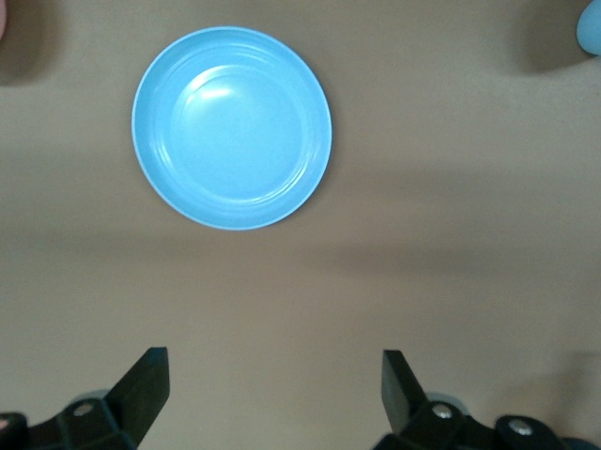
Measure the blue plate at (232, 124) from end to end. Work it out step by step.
Physical span ~ 20.0 cm
Opposite edges: (231, 27), (231, 229)
Span in pixels = 229 - 27 = 202 px
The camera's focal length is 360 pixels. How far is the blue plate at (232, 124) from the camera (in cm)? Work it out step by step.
Distance = focal length * physical span / span in pixels = 360 * 20.0 / 202 = 35.6 cm
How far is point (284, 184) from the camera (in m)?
0.39
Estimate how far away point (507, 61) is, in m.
0.37
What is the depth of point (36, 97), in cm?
37.2
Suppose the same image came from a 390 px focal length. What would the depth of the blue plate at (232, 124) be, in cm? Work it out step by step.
Distance = focal length * physical span / span in pixels = 390 * 20.0 / 202 = 38.6 cm
